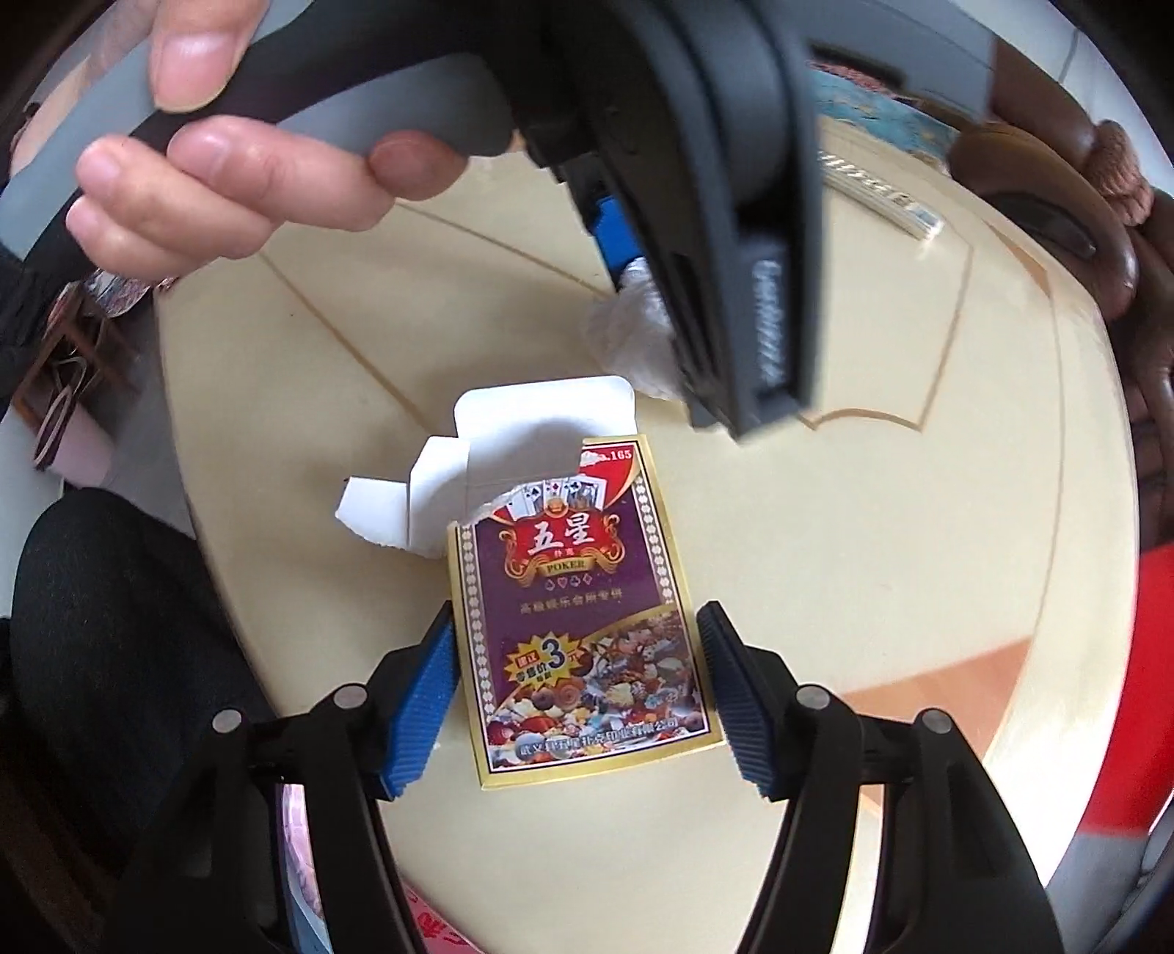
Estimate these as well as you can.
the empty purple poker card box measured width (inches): 2
